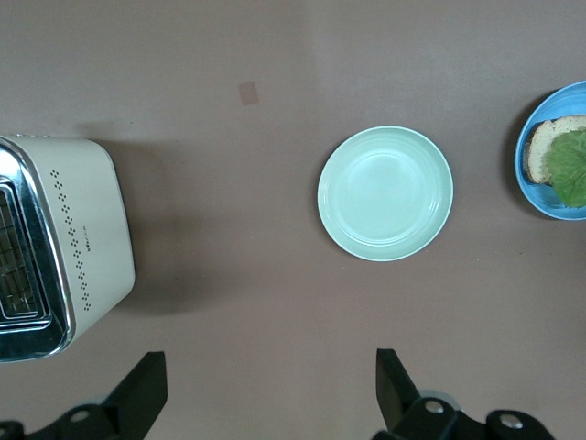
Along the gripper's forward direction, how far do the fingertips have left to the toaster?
About 22.5 centimeters
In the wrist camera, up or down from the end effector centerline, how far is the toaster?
Up: 1.5 centimeters
